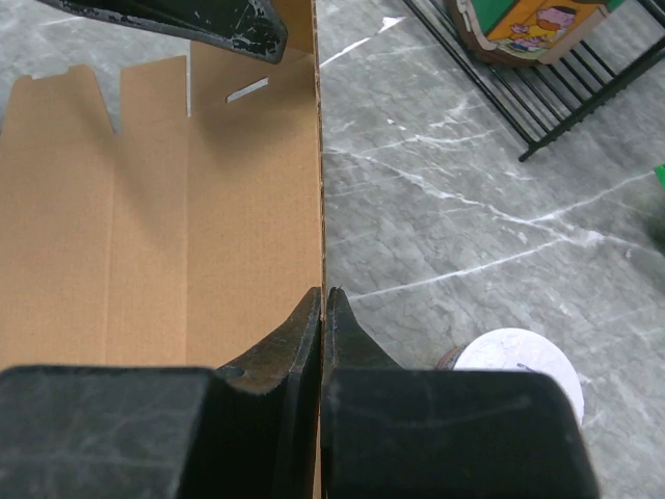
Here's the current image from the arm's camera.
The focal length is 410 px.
Depth estimate for the point at 420,92, please. Tell me briefly.
Its depth is about 12.7 inches.

Compute the depth of the point at 338,100 in camera coordinates. Tell me briefly.
Depth: 12.3 inches.

Of the point at 461,117 and the point at 57,200, which one is farther from the camera? Tell me briefly.
The farther one is the point at 461,117.

Where along the depth axis is the point at 395,130, counting from the camera? Tell me briefly.
I'd estimate 12.3 inches.

What's the range from the camera to the point at 547,362? Tell me briefly.
That's 8.6 inches.

